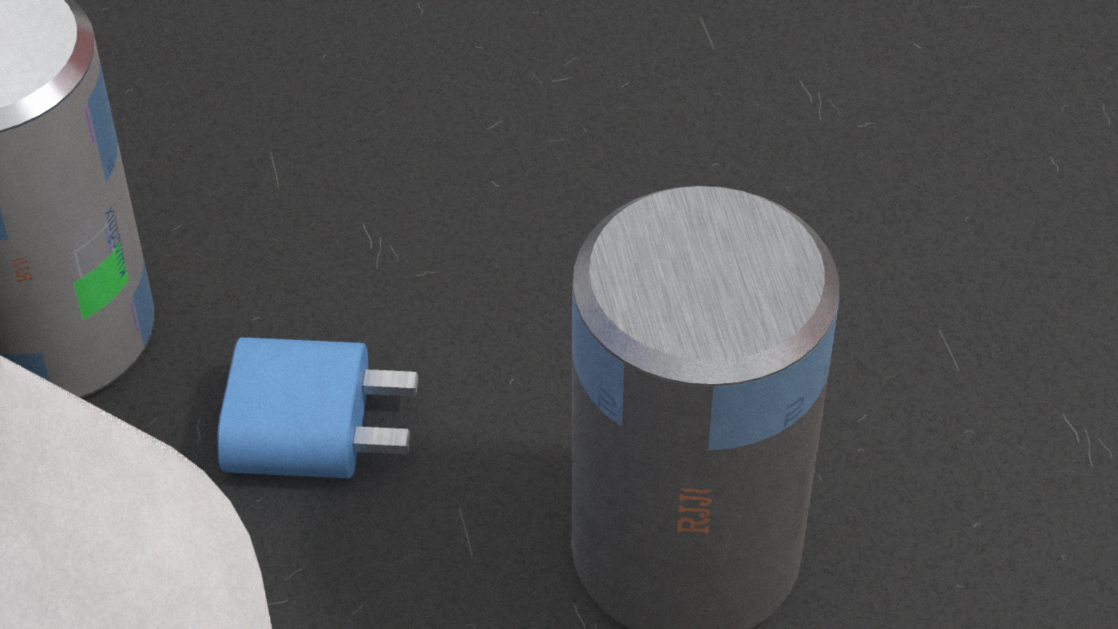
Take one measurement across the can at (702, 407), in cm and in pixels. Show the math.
True span ≈ 6.4 cm
Endpoints: (571, 406), (822, 408)
Span in pixels = √((822 - 571)² + (408 - 406)²) = 251 px
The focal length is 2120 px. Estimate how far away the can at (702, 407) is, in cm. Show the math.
Distance from the camera = focal length × true span / span in pixels = 2120 × 6.4 / 251 = 54.1 cm
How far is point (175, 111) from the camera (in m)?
0.738
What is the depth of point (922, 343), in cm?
66.7
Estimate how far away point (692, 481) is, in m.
0.534
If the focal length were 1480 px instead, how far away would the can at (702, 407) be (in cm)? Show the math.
Distance from the camera = focal length × true span / span in pixels = 1480 × 6.4 / 251 = 37.7 cm
